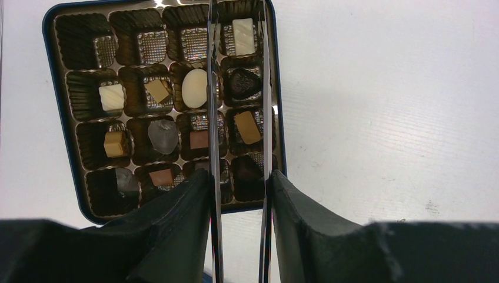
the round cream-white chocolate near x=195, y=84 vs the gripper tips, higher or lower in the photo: higher
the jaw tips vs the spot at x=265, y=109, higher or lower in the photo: lower
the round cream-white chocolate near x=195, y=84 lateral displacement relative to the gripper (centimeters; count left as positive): 4.6
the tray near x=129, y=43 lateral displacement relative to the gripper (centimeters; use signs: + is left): 10.5
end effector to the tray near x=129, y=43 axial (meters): 0.135
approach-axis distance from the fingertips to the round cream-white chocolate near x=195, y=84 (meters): 0.114
